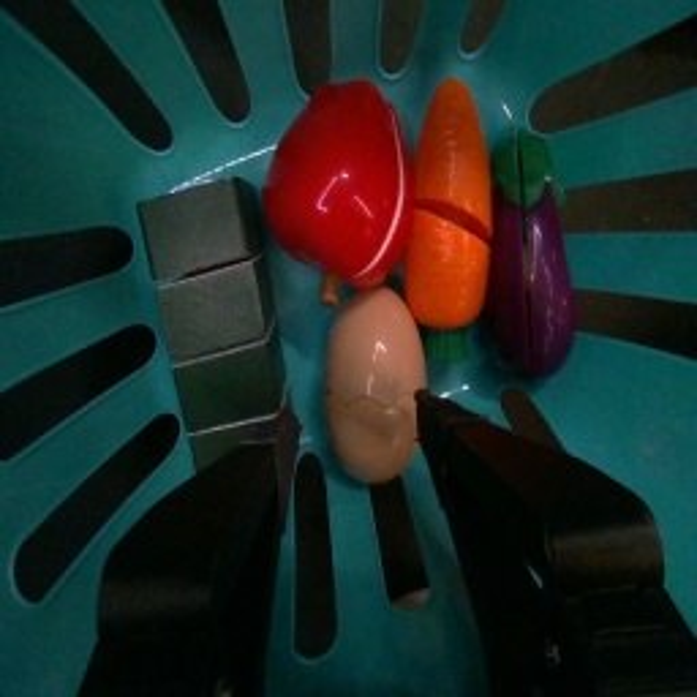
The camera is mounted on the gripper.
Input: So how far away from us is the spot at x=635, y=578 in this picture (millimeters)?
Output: 72mm.
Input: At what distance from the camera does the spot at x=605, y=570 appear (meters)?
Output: 0.07m.
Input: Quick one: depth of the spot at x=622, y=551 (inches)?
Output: 3in.
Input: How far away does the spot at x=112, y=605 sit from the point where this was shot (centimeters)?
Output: 7cm.
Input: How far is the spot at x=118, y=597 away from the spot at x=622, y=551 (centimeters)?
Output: 8cm.
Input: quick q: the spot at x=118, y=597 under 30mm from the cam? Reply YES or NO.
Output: NO.
